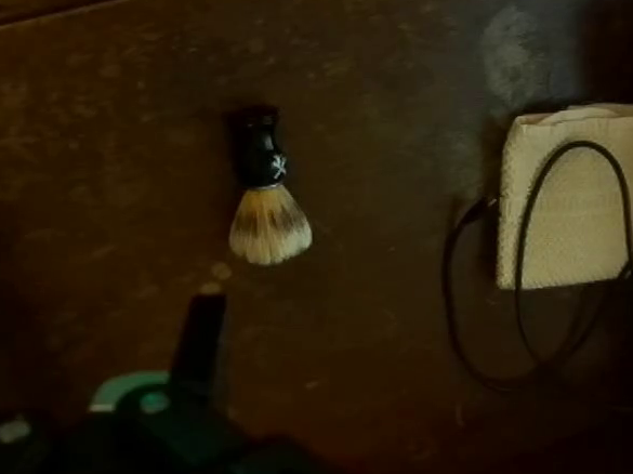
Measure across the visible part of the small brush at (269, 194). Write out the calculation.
Real size ~ 10.8 cm
Edge pixels: (269, 106), (269, 264)
Size in pixels = 264 - 106 = 158 px
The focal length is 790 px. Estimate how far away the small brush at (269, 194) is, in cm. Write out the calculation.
Depth = focal length * real size / size in pixels = 790 * 10.8 / 158 = 54.0 cm
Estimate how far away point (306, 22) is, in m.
0.543
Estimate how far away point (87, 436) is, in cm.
11.5
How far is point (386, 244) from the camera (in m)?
0.605
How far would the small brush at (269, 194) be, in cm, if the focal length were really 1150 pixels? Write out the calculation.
Depth = focal length * real size / size in pixels = 1150 * 10.8 / 158 = 78.6 cm
